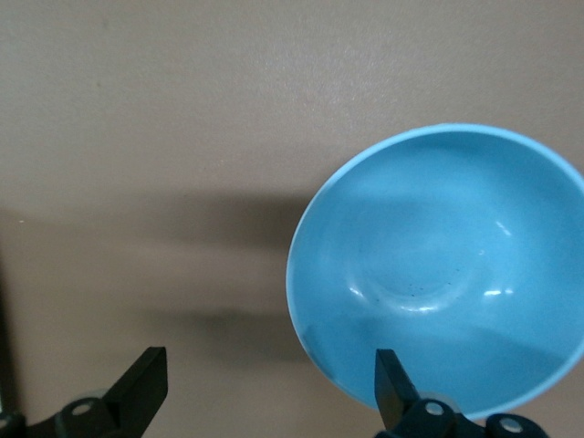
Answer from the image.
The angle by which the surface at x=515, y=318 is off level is 53°.
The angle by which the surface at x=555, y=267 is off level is 57°.
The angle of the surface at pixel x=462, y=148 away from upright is 19°.
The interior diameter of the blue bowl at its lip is 129 mm.
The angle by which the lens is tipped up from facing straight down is 13°.
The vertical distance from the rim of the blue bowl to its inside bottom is 45 mm.
